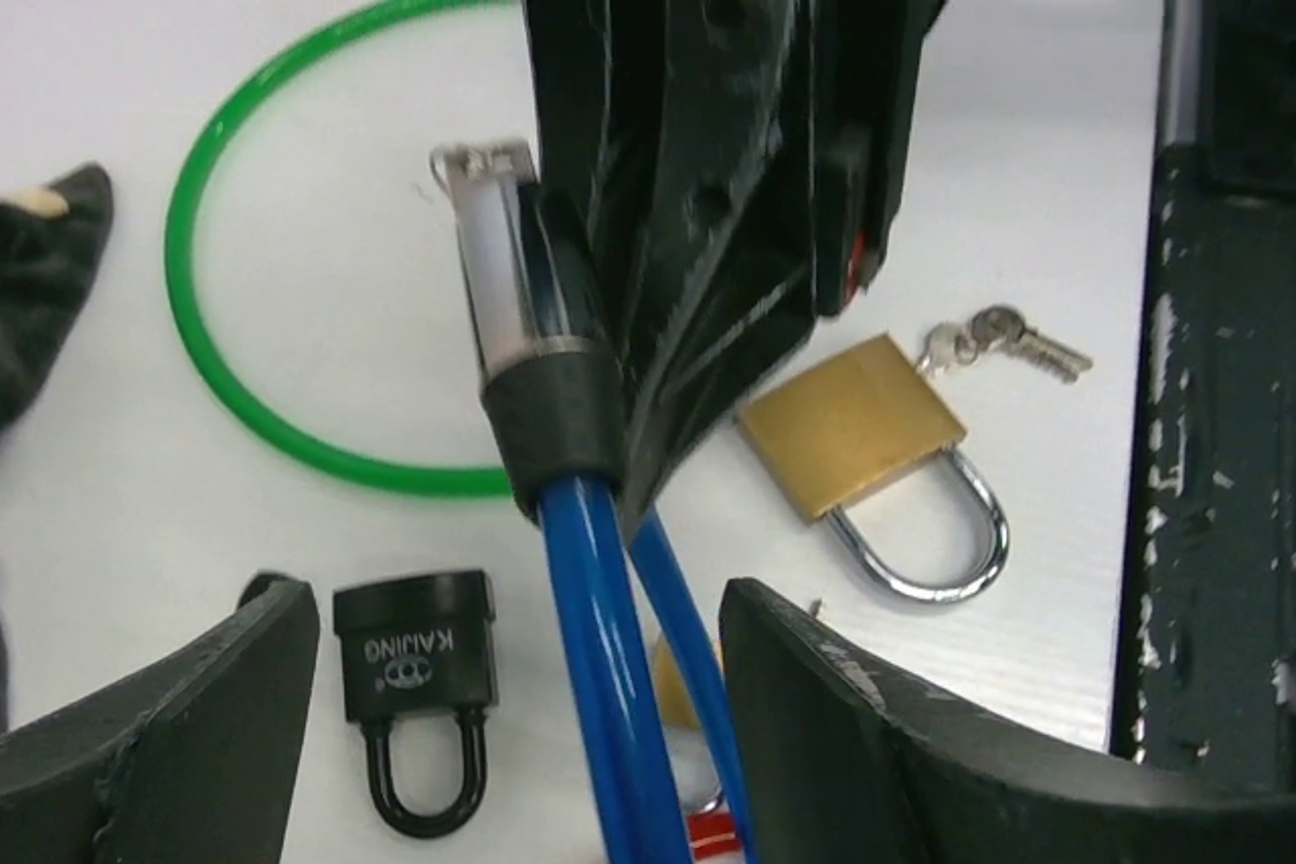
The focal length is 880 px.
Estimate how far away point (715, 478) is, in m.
0.337
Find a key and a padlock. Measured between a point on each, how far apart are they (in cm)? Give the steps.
Key: at (1001, 332), depth ≈ 33.8 cm
Padlock: at (853, 423), depth ≈ 31.9 cm
Gap in the image plane ≈ 7.5 cm
Depth gap = 33.8 - 31.9 = 1.9 cm
Straight-line distance = √(gap in the image plane² + depth gap²) = √(7.5² + 1.9²) = 7.7 cm
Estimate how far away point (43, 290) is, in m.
0.405
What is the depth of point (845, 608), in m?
0.310
